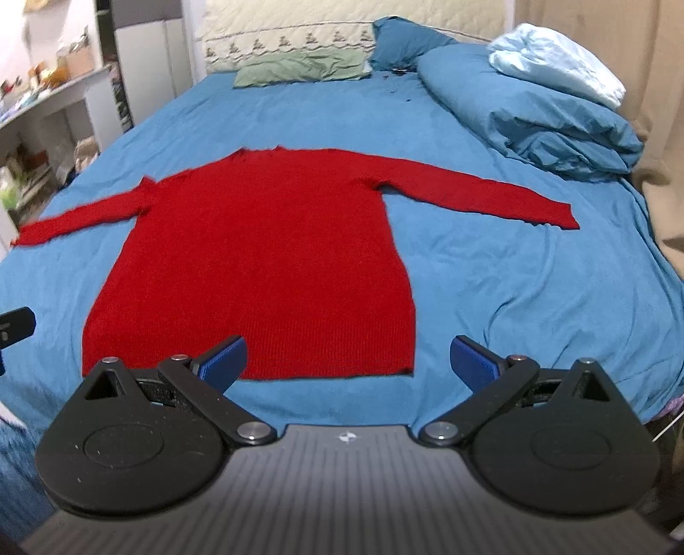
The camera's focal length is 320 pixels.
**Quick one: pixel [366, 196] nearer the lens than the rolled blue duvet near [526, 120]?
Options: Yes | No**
Yes

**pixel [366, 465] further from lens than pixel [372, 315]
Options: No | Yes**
No

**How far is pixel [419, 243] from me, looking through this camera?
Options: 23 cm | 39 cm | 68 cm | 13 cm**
39 cm

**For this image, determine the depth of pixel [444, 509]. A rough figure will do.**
4 cm.

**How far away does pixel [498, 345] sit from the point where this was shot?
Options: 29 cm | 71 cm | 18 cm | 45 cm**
29 cm

